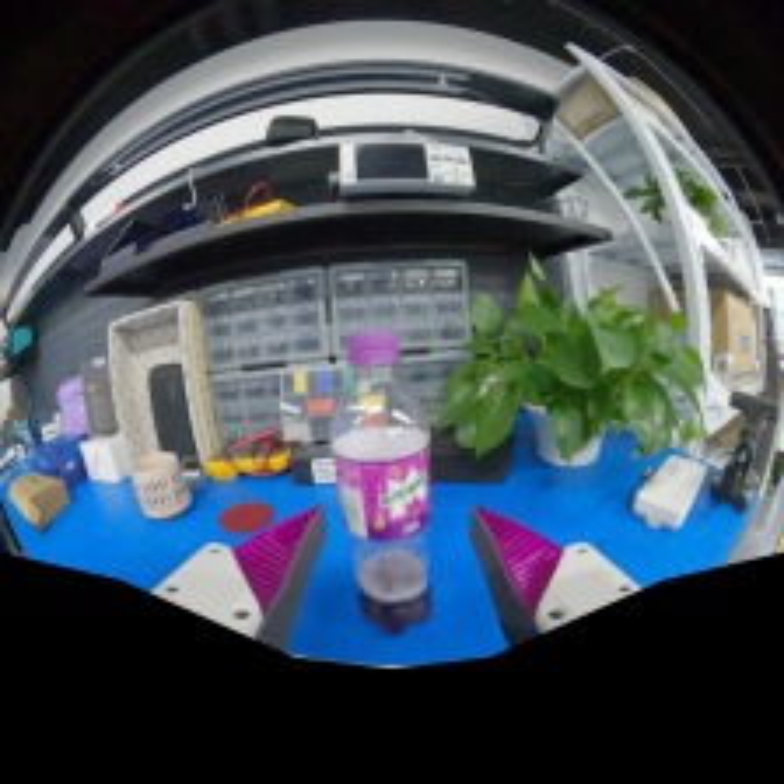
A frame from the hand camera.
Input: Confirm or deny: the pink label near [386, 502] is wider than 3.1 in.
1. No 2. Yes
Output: 1
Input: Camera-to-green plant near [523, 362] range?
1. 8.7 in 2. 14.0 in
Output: 2
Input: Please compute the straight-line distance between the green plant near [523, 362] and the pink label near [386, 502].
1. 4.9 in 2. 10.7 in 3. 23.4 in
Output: 2
